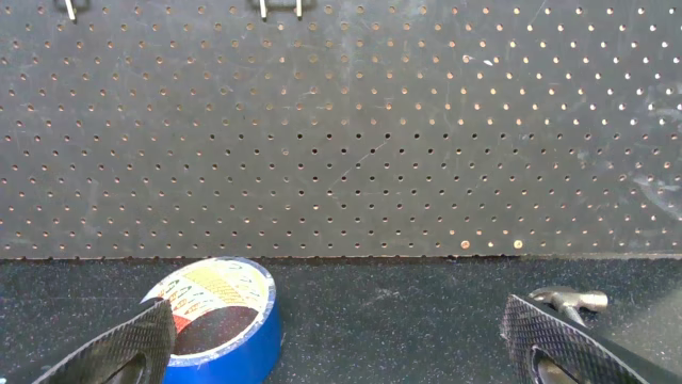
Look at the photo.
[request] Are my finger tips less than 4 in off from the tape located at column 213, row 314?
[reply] no
